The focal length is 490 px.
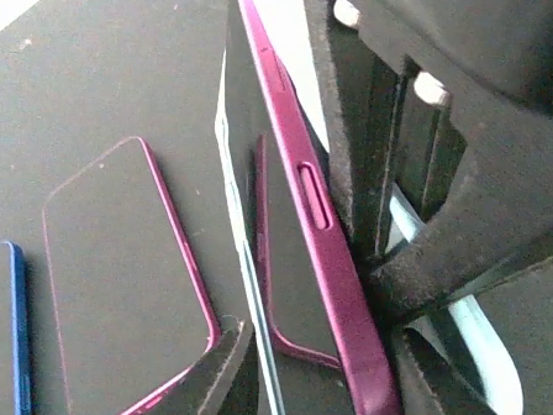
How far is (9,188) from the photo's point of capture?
0.33m

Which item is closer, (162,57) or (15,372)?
(15,372)

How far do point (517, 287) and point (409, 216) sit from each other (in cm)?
8.9

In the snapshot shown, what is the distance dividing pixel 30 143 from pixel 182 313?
214 millimetres

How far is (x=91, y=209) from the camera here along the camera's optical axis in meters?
0.27

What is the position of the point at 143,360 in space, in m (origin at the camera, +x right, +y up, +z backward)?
(-0.054, -0.062, -0.206)

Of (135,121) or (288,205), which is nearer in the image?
(288,205)

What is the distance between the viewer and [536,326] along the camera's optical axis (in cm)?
15.0

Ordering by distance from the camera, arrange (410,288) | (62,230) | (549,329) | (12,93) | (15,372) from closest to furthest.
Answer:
(410,288) → (549,329) → (15,372) → (62,230) → (12,93)

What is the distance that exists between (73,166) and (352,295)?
27.1 cm

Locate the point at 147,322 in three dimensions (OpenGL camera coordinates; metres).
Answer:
(-0.055, -0.049, -0.214)

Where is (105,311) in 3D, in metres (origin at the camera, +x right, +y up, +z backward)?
(-0.077, -0.047, -0.228)

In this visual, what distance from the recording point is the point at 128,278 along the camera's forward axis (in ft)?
0.76

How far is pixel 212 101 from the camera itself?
28.4 cm

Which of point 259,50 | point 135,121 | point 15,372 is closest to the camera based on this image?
point 259,50

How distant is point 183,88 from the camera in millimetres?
304

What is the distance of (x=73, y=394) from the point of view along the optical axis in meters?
0.21

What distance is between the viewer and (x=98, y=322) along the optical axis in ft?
0.74

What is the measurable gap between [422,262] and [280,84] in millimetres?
61

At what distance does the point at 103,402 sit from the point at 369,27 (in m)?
0.19

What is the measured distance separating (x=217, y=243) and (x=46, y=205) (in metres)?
0.12

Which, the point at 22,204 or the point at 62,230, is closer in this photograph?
the point at 62,230

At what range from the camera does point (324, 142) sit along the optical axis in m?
0.10
